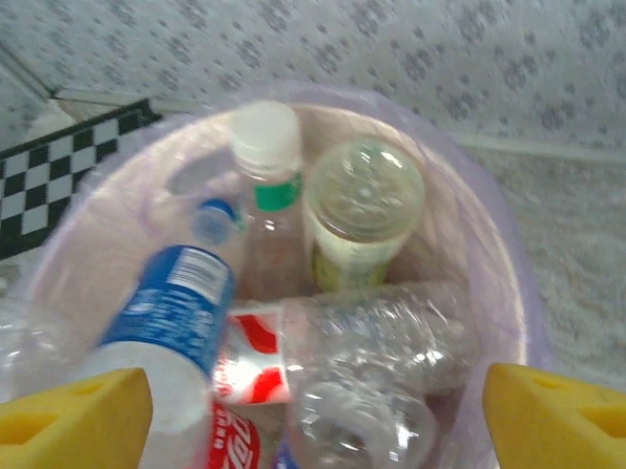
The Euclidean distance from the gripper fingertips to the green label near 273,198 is 167 mm.
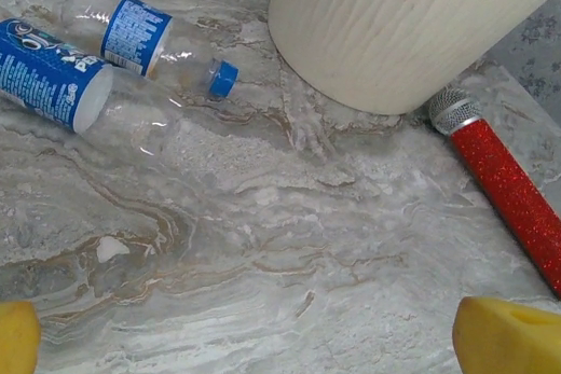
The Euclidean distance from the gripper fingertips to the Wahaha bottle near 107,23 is 308 mm.
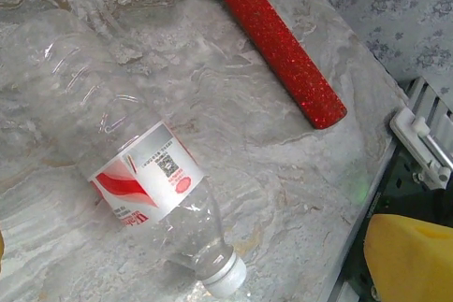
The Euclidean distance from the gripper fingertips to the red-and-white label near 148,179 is 136 mm.
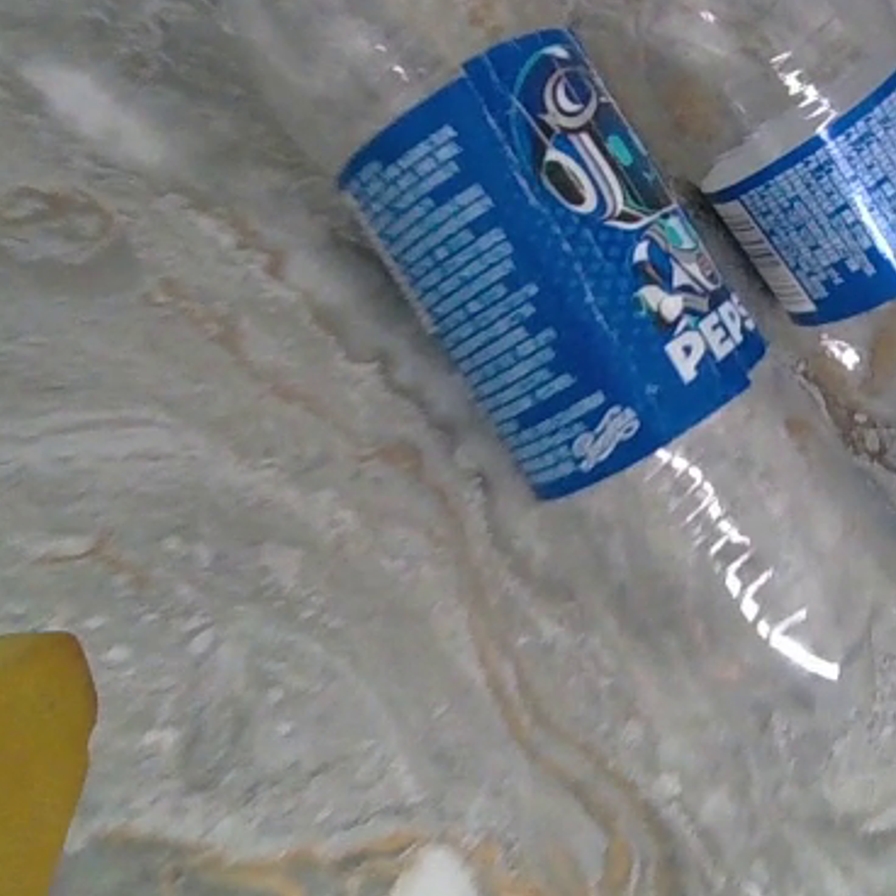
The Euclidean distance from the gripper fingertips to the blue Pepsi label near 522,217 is 95 mm.
